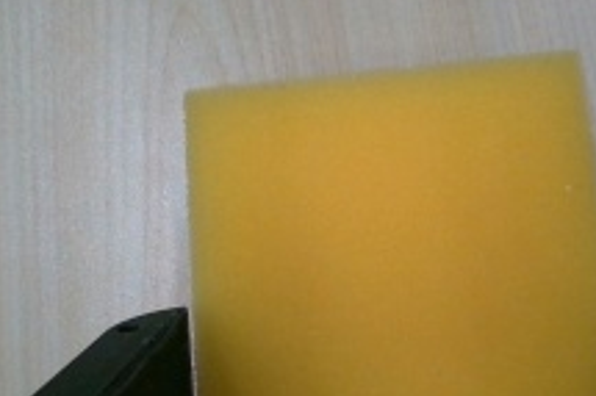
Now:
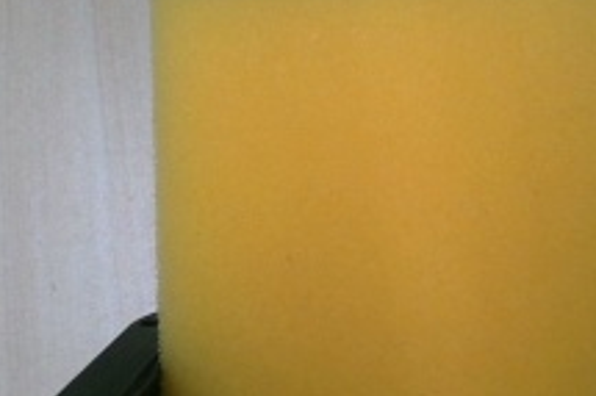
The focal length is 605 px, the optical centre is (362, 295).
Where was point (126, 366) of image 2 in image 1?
on the gripper
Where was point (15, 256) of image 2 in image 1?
out of view
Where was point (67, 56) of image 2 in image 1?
out of view
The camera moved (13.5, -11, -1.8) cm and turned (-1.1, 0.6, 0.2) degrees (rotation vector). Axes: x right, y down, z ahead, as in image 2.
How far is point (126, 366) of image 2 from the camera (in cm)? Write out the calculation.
Same point in image 1: it moves with the camera, so can't triangulate
Depth ≈ 7.6 cm
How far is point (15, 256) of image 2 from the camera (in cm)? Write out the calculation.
Same point in image 1: out of view, so can't triangulate
Depth ≈ 16.8 cm
